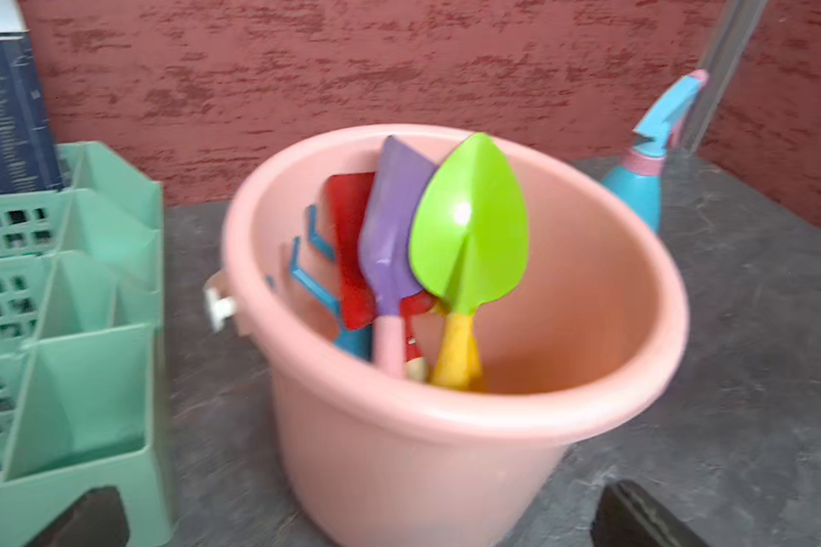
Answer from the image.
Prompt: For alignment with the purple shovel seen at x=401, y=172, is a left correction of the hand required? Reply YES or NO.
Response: NO

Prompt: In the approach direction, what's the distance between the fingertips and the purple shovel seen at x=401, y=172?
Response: about 9.2 in

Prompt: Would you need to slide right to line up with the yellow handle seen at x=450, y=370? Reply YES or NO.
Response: YES

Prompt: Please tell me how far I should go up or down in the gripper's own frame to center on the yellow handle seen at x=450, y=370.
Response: 4.5 in down

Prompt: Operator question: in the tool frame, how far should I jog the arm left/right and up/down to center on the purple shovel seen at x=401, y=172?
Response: 1.1 in to the right / 1.0 in down

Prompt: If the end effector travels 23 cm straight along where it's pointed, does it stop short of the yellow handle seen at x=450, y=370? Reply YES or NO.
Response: NO

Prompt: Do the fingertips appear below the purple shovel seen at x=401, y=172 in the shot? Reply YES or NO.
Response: YES

